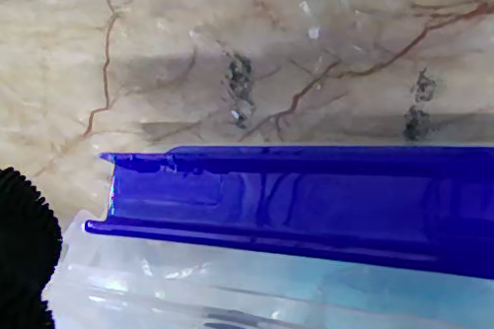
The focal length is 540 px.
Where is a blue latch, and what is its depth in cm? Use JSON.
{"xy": [390, 215], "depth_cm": 12.2}
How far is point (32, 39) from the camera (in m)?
0.175
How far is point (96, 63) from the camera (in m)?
0.175
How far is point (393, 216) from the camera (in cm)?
12.2
